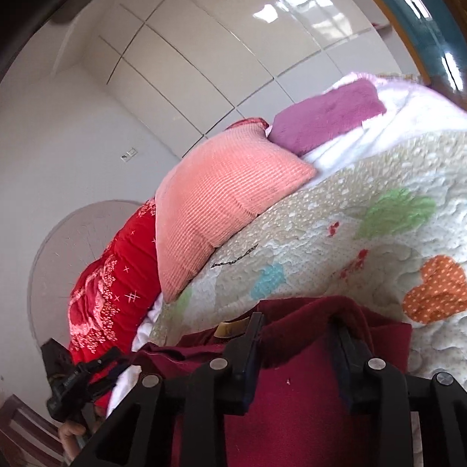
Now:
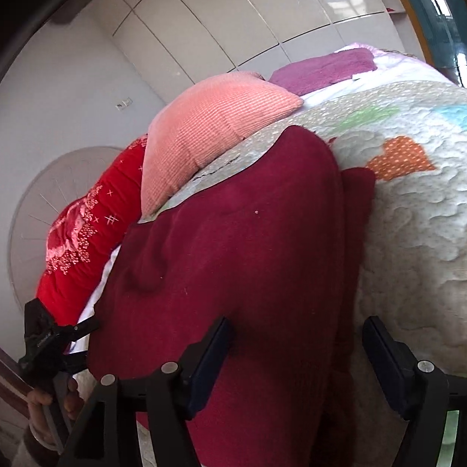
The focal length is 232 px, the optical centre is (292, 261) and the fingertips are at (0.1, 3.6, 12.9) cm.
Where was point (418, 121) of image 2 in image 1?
[457, 228]
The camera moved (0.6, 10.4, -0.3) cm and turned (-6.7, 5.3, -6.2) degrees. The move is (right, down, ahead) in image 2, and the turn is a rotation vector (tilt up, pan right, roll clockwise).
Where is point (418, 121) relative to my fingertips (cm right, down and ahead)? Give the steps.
Same point in image 1: (457, 228)
Lens distortion: too large to triangulate
Estimated depth ≈ 17.4 cm
Right of the camera ≈ 12.6 cm
Down from the camera ≈ -13.9 cm
Offset = (right, down, depth) − fingertips = (12.6, -13.9, 17.4) − (0.1, 3.6, 12.9) = (12.5, -17.5, 4.5) cm
If I closed now, would that point be between the fingertips? no
